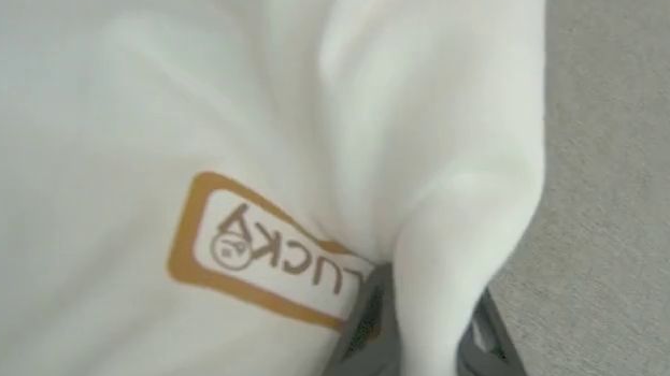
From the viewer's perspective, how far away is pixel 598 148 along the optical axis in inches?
9.19

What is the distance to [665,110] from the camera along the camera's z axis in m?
0.265

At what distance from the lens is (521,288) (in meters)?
0.198

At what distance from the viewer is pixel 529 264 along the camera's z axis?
0.665 feet

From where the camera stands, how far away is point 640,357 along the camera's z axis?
22.3 cm

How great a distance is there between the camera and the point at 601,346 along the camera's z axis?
213 millimetres

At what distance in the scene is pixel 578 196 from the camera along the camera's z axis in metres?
0.222

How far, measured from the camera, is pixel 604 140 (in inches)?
9.32

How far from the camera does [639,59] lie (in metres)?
0.263
